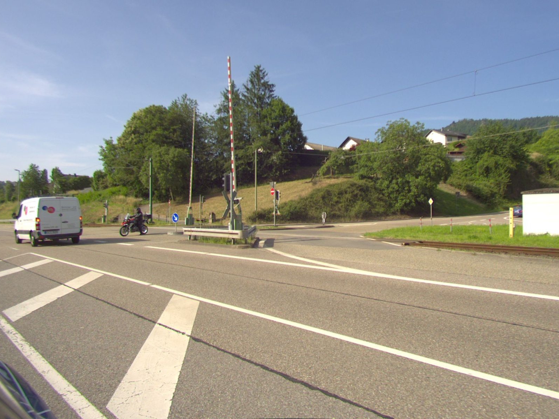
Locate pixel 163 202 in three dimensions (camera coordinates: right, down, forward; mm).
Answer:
(-20192, -1249, 61761)

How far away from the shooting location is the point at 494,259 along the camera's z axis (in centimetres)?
956

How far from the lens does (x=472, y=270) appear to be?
7930 millimetres

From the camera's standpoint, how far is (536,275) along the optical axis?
283 inches

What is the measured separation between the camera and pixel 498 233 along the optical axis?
65.6 ft

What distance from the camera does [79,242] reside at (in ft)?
58.5

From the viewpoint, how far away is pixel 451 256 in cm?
1021

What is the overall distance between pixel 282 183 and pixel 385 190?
16.2 metres

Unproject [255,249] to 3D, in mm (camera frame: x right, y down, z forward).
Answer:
(-853, 1432, 12756)

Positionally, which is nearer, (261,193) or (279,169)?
(261,193)

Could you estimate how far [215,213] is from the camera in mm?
45558

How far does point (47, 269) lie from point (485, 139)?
263 feet

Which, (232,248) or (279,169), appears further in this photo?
(279,169)

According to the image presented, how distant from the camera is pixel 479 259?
9.60 meters

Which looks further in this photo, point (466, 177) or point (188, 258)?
point (466, 177)

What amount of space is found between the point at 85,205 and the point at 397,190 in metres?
42.6

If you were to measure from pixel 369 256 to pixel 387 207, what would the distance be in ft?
137

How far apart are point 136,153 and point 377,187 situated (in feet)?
129

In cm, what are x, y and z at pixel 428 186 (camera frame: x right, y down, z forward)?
(2183, -323, 5008)

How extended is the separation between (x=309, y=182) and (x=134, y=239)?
3542cm

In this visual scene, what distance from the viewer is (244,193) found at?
5314cm

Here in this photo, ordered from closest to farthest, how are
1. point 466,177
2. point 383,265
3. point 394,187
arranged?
point 383,265, point 394,187, point 466,177

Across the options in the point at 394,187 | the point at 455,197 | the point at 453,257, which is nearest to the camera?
the point at 453,257
